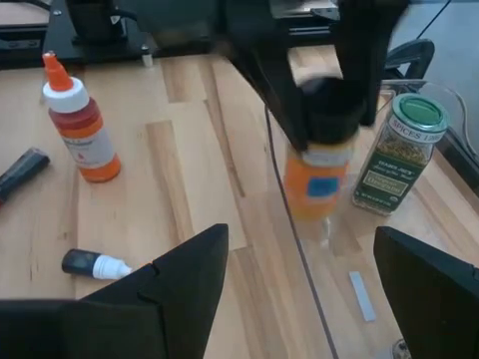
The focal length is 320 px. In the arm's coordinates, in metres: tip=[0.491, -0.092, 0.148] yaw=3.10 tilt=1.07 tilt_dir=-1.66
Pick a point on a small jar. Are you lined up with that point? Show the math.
Small jar: pixel (315, 179)
Going straight down, the gripper lands at: (271, 352)
Error right in the picture ≈ 0.021 m
Error up in the picture ≈ 0.082 m
Picture right, in the arm's axes = (cos(yaw), sin(yaw)) = (cos(3.10), sin(3.10)) = (-0.999, 0.042)
Picture up, in the arm's axes = (-sin(yaw), cos(yaw)) = (-0.042, -0.999)
Move = error right × picture right + error up × picture up = 0.021 × (-0.999, 0.042) + 0.082 × (-0.042, -0.999) = (-0.024, -0.081) m
Target = tip + move = (0.491, -0.092) + (-0.024, -0.081) = (0.467, -0.173) m
Distance to move = √((-0.024)² + (-0.081)²) = 0.084 m
Lined up (within 0.02 m)? 0.084 ≥ 0.02, so no
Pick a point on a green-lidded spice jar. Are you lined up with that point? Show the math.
Green-lidded spice jar: pixel (400, 150)
Going straight down, the gripper lands at: (271, 352)
Error right in the picture ≈ 0.091 m
Error up in the picture ≈ 0.124 m
Picture right, in the arm's axes = (cos(yaw), sin(yaw)) = (cos(3.10), sin(3.10)) = (-0.999, 0.042)
Picture up, in the arm's axes = (-sin(yaw), cos(yaw)) = (-0.042, -0.999)
Move = error right × picture right + error up × picture up = 0.091 × (-0.999, 0.042) + 0.124 × (-0.042, -0.999) = (-0.096, -0.120) m
Target = tip + move = (0.491, -0.092) + (-0.096, -0.120) = (0.395, -0.212) m
Distance to move = √((-0.096)² + (-0.120)²) = 0.154 m
Lined up (within 0.02 m)? 0.154 ≥ 0.02, so no
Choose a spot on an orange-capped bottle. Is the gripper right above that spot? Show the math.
Orange-capped bottle: pixel (81, 126)
Going straight down, the gripper lands at: (271, 352)
Error right in the picture ≈ -0.159 m
Error up in the picture ≈ 0.141 m
Picture right, in the arm's axes = (cos(yaw), sin(yaw)) = (cos(3.10), sin(3.10)) = (-0.999, 0.042)
Picture up, in the arm's axes = (-sin(yaw), cos(yaw)) = (-0.042, -0.999)
Move = error right × picture right + error up × picture up = -0.159 × (-0.999, 0.042) + 0.141 × (-0.042, -0.999) = (0.153, -0.148) m
Target = tip + move = (0.491, -0.092) + (0.153, -0.148) = (0.644, -0.240) m
Distance to move = √(0.153² + (-0.148)²) = 0.213 m
Lined up (within 0.02 m)? 0.213 ≥ 0.02, so no
